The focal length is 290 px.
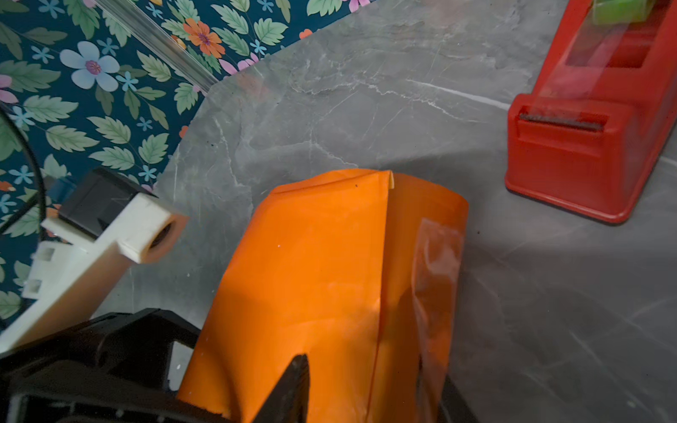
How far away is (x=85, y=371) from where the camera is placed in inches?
5.12

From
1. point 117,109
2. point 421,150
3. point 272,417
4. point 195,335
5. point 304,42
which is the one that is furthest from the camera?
point 117,109

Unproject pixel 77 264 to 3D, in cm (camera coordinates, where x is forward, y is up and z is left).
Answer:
(15.4, -2.4, 12.9)

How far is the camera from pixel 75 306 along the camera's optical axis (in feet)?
0.525

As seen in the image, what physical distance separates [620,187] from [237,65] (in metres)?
0.740

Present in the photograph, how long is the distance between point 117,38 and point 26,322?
718 mm

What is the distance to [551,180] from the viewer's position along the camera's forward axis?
0.140m

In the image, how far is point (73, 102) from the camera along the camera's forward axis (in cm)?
59.8

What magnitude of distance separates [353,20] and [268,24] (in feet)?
0.716

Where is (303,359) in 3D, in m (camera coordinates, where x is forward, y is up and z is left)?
(0.121, -0.057, 0.014)

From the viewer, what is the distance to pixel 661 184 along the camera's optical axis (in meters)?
0.131

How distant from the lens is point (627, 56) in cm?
11.9

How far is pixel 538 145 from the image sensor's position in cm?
12.7

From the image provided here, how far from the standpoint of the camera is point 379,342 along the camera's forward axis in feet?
0.355

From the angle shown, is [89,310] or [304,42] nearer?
[89,310]

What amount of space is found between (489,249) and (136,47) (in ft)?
2.694

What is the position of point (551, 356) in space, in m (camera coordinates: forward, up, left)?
(0.132, -0.067, -0.104)

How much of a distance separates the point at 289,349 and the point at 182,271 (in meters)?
0.319

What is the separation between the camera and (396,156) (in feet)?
0.818

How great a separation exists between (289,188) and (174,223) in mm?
72

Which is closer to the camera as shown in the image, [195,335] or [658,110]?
[658,110]

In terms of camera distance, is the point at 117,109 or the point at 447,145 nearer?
the point at 447,145

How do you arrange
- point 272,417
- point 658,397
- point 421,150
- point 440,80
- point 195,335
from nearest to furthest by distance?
point 272,417 < point 658,397 < point 195,335 < point 421,150 < point 440,80
